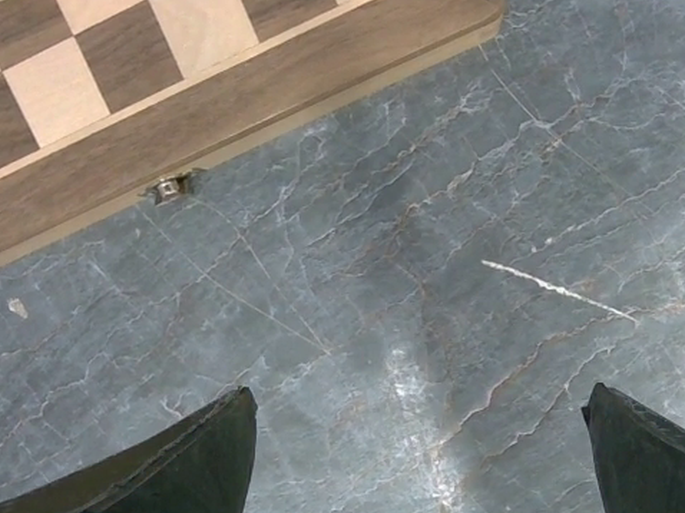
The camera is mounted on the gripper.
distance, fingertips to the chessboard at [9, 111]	19.9 centimeters.
